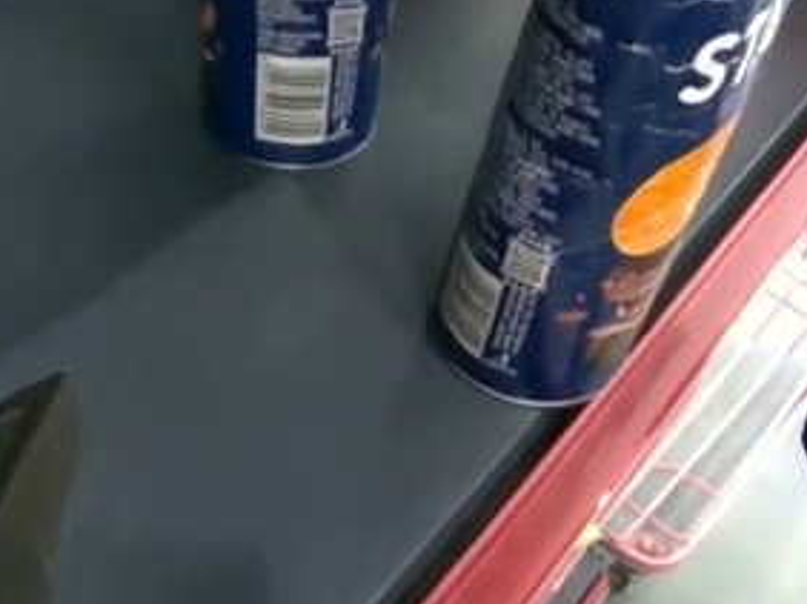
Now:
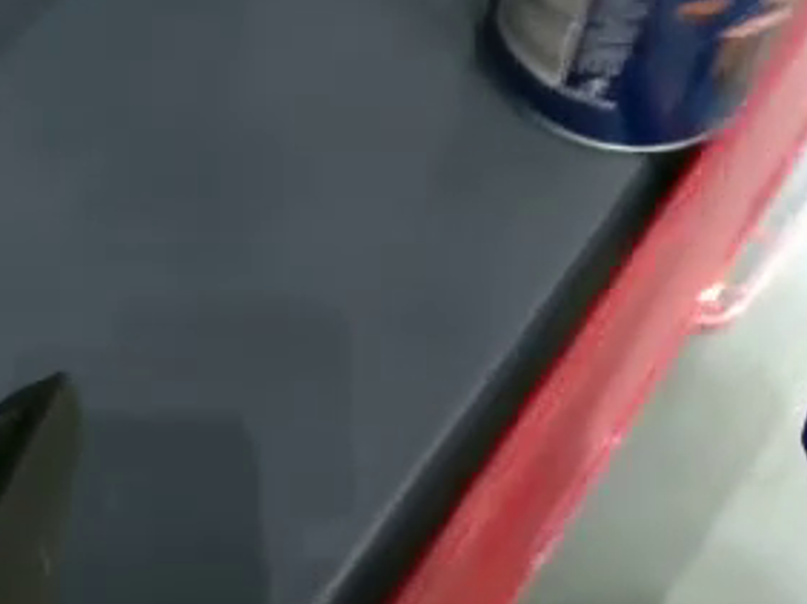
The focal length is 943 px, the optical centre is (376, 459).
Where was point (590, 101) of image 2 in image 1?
[502, 369]
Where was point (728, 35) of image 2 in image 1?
[593, 335]
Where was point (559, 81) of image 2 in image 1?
[480, 354]
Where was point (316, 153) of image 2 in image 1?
[305, 389]
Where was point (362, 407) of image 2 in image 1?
[322, 568]
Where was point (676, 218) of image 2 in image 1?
[561, 455]
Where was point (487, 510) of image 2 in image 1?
out of view
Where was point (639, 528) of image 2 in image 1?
out of view
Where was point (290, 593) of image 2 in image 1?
out of view
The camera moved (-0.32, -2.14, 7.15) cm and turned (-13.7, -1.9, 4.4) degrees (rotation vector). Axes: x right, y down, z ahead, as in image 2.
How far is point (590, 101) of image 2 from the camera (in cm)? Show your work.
Same point in image 1: (502, 369)
Lens distortion: small
Without the rotation = (502, 369) rotated by (13.7, 1.9, -4.4) degrees = (525, 119)
Disparity in x = 525 − 590 = -65 px
Pixels from centre = 525 − 376 = 149 px
Depth = (focal length × move right − pixels from centre × move ahead) ÷ disparity = (943 × (-0.32) − 149 × 7.15) ÷ (-65) = (-301.76 − 1065.35) ÷ (-65) = -1367.11 ÷ (-65) = 21.0 cm
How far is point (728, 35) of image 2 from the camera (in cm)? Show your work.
Same point in image 1: (593, 335)
Lens distortion: small
Without the rotation = (593, 335) rotated by (13.7, 1.9, -4.4) degrees = (622, 72)
Disparity in x = 622 − 728 = -106 px
Pixels from centre = 622 − 376 = 246 px
Depth = (focal length × move right − pixels from centre × move ahead) ÷ disparity = (943 × (-0.32) − 246 × 7.15) ÷ (-106) = (-301.76 − 1758.9) ÷ (-106) = -2060.66 ÷ (-106) = 19.4 cm
